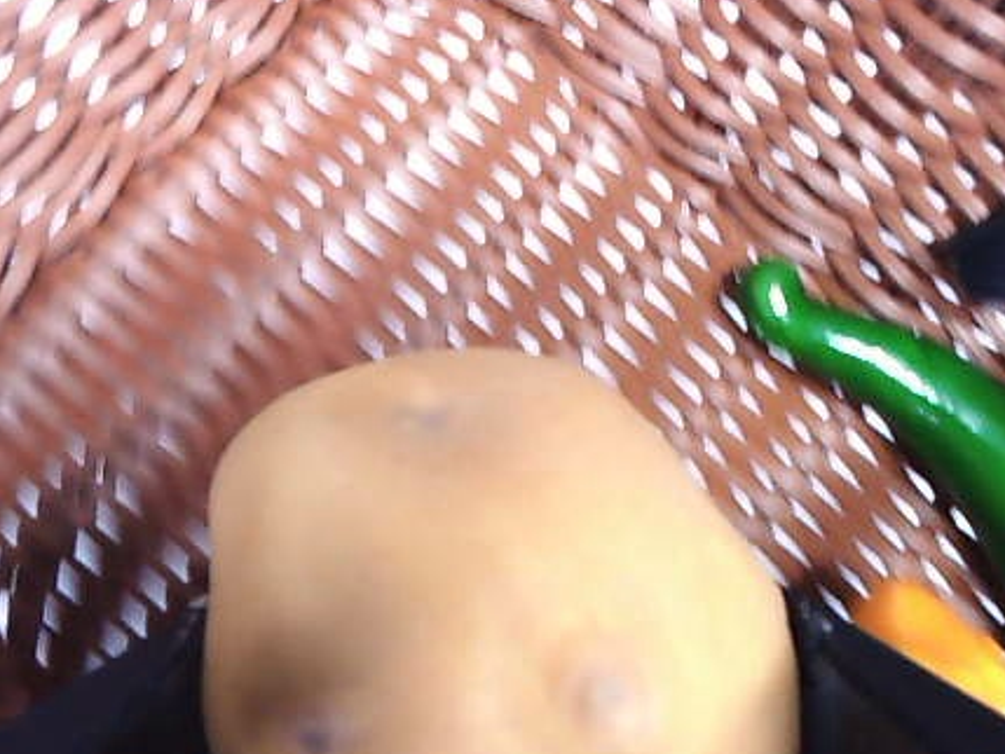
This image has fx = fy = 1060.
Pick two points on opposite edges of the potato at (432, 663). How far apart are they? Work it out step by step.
Actual size ≈ 6.0 cm
Edge pixels: (207, 663), (792, 663)
Size in pixels = 792 - 207 = 585 px
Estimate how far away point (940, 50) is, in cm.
17.8
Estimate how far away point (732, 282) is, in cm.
20.2
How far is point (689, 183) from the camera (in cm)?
20.6
